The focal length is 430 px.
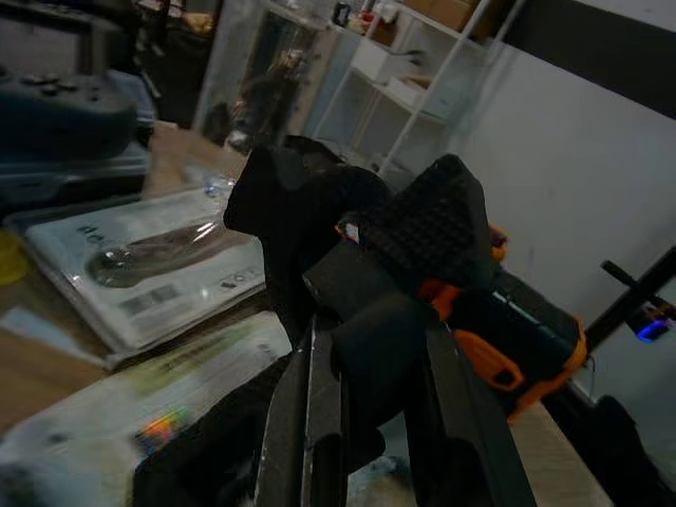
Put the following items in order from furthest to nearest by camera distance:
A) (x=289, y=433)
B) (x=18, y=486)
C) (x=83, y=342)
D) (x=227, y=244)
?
1. (x=227, y=244)
2. (x=83, y=342)
3. (x=18, y=486)
4. (x=289, y=433)

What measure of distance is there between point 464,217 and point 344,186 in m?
0.041

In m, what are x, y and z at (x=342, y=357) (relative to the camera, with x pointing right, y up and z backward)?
(0.001, -0.021, -0.082)

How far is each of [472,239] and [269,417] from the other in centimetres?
5.6

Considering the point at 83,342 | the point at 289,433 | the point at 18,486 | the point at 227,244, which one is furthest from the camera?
the point at 227,244

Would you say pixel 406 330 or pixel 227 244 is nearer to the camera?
pixel 406 330

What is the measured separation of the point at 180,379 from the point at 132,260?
7.6 cm

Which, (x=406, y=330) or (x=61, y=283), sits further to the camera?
(x=61, y=283)

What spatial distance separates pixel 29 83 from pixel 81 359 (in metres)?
0.145

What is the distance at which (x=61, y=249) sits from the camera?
8.80 inches

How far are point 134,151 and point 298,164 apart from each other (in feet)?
0.585

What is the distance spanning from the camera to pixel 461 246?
9.5 centimetres

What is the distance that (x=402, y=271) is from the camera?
0.101 metres

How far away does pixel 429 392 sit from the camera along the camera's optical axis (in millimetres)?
78

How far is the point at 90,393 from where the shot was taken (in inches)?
7.16

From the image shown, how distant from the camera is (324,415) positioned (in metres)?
0.069

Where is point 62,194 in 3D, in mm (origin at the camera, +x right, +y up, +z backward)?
(-158, 30, -247)

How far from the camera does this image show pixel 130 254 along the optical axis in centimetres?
24.3

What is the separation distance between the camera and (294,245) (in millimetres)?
133

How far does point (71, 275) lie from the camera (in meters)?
0.216

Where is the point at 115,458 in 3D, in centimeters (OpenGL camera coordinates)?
(-8.5, -8.1, -16.4)

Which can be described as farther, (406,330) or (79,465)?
(79,465)
